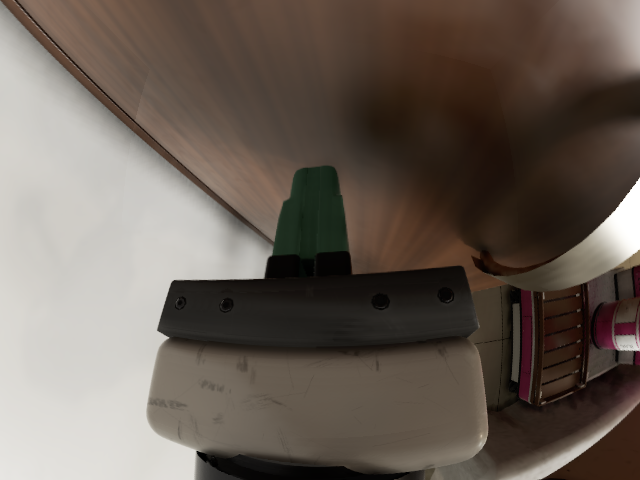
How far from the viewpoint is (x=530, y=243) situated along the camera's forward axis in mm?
107

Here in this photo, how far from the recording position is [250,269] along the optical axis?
58.6 cm

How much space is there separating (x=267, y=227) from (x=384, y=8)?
46.8cm

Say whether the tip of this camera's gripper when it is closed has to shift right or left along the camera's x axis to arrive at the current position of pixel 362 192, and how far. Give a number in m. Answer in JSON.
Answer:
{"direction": "right", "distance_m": 0.027}

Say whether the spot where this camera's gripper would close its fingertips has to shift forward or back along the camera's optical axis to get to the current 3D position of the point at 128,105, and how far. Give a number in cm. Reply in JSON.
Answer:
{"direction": "forward", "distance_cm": 4.5}

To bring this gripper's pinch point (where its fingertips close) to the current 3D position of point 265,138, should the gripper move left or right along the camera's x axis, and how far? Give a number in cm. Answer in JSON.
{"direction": "left", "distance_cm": 3.5}

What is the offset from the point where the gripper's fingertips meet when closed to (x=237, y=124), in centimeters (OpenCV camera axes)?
(-5.3, -5.0, 1.4)

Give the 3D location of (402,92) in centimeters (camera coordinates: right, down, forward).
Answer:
(2.8, -4.9, 7.1)

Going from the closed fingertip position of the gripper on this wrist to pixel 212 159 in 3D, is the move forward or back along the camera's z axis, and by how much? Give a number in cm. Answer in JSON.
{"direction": "forward", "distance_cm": 10.4}

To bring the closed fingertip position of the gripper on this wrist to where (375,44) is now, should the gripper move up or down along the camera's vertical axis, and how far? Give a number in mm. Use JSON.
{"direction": "up", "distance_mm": 35}

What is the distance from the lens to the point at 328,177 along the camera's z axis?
10.7cm

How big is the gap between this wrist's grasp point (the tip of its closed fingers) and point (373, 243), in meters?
0.144

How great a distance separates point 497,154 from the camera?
72 millimetres

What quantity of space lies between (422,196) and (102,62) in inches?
9.90

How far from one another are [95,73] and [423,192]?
0.285 metres

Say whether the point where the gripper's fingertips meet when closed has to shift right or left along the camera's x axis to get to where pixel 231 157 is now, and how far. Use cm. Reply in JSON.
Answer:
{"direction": "left", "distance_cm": 7.8}

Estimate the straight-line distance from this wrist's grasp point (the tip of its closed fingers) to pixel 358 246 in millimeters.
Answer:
181

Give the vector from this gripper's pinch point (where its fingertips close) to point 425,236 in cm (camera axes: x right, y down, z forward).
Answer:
(7.8, 2.0, 4.7)

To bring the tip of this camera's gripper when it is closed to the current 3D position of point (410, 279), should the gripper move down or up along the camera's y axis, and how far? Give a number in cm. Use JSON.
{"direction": "down", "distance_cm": 3.4}

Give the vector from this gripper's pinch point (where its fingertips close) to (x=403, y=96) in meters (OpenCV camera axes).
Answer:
(0.028, -0.026, -0.056)
